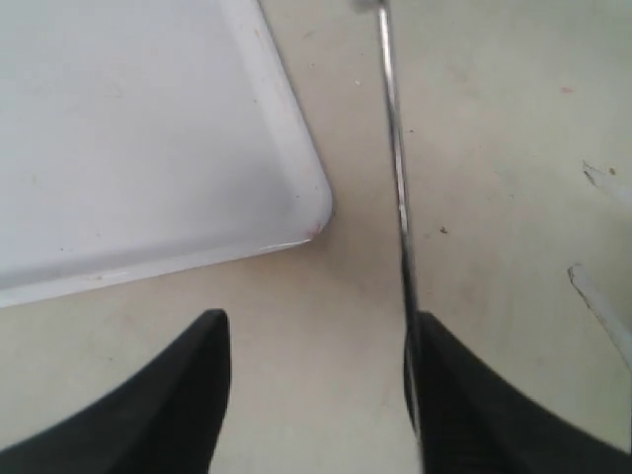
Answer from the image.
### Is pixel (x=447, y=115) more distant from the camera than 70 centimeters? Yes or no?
no

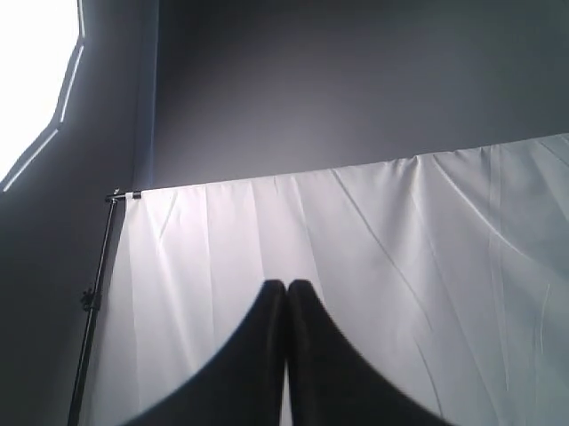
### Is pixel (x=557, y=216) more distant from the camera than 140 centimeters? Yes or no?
no

